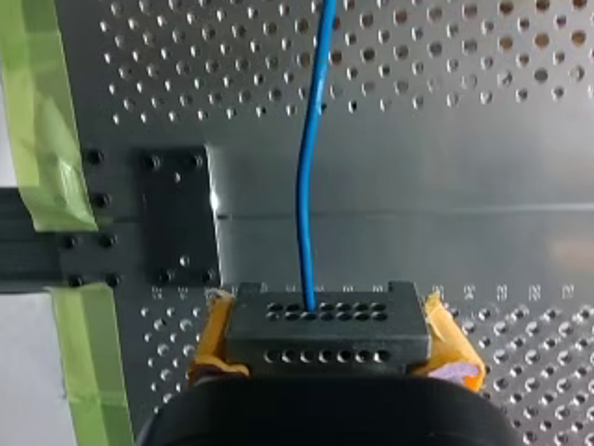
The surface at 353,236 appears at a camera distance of 370 mm.
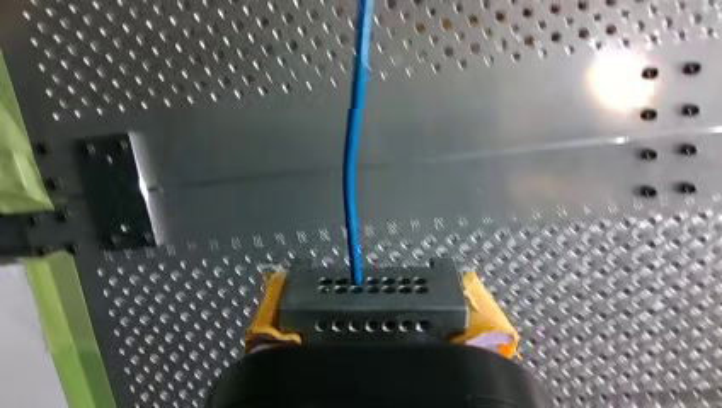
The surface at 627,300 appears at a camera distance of 438 mm.
